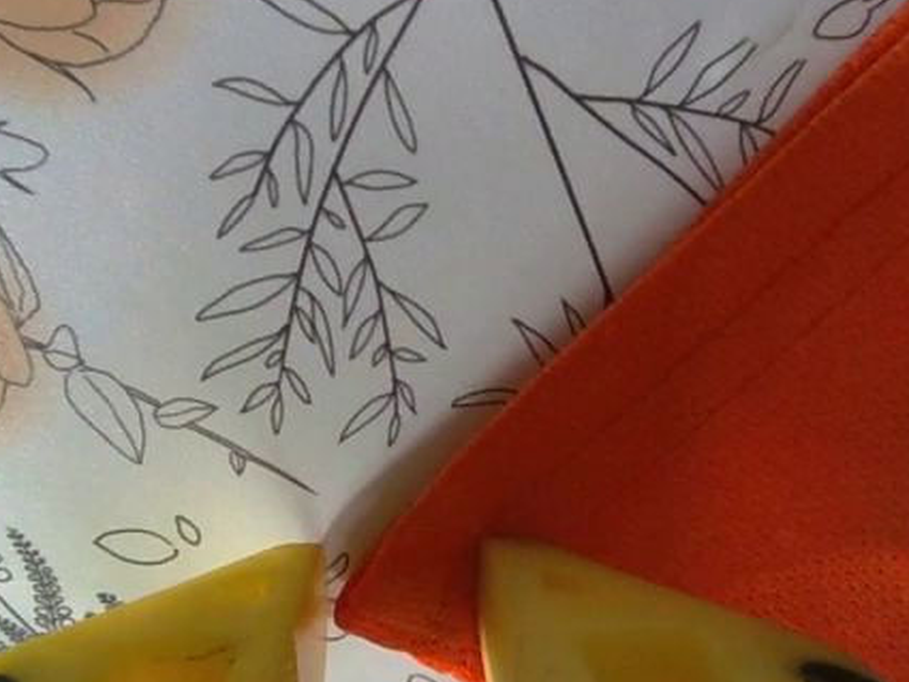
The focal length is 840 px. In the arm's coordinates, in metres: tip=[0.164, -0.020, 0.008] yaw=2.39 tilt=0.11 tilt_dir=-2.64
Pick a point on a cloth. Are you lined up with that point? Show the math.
Cloth: pixel (807, 430)
Going straight down, the gripper lands at: (406, 581)
Offset right in the image ≈ 0.040 m
Offset up in the image ≈ 0.020 m
Image right, in the arm's axes = (cos(yaw), sin(yaw)) = (cos(2.39), sin(2.39)) = (-0.731, 0.683)
Image up, in the arm's axes = (-sin(yaw), cos(yaw)) = (-0.683, -0.731)
Move = offset right * image right + offset up * image up = 0.040 * (-0.731, 0.683) + 0.020 * (-0.683, -0.731) = (-0.043, 0.013) m
Target = tip + move = (0.164, -0.020) + (-0.043, 0.013) = (0.121, -0.007) m
Distance to move = sqrt((-0.043)^2 + 0.013^2) = 0.045 m
Lined up (within 0.02 m)? 0.045 >= 0.02, so no
